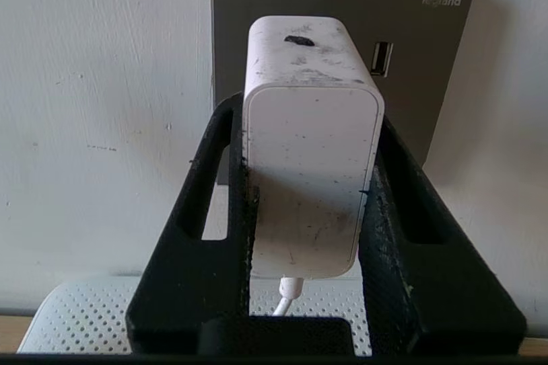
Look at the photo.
Prompt: Suppose the white adapter and the dark grey wall socket were shifted, keeping their distances from the camera, so it looked straight through both. Which would be in front, the white adapter or the dark grey wall socket?
Response: The white adapter

Prompt: Which way in the image would the dark grey wall socket need to slide to cover the white adapter, left or right?
Response: Left

Prompt: Suppose I mirror this picture across its vertical axis. Would the dark grey wall socket then appear on the left or right?
Response: Left

Prompt: If a depth cutoff kept only the closer of the dark grey wall socket and the white adapter, would the dark grey wall socket be kept?
Response: No

